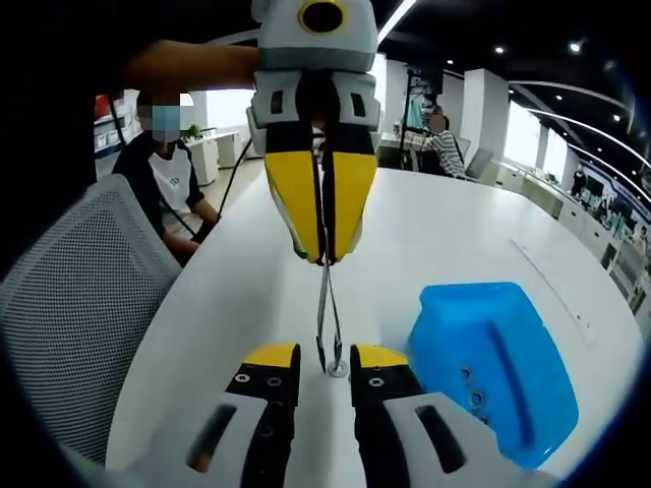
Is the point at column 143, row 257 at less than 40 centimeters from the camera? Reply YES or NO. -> YES.
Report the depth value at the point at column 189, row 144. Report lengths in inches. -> ~97.2 inches.
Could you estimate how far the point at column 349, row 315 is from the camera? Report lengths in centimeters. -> ~19.3 centimeters.
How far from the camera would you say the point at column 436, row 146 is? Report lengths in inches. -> ~72.6 inches.
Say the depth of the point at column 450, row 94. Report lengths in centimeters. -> ~295.3 centimeters.
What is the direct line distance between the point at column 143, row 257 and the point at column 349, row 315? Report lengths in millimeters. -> ~244 millimeters.
